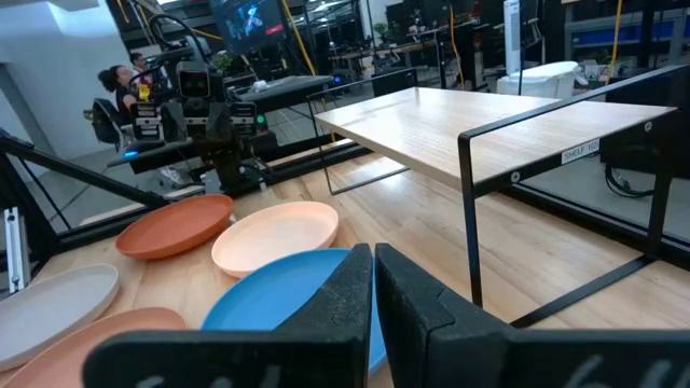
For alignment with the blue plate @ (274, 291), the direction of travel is left.
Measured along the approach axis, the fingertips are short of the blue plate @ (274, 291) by 236 mm.
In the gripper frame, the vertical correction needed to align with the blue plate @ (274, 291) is 185 mm down.
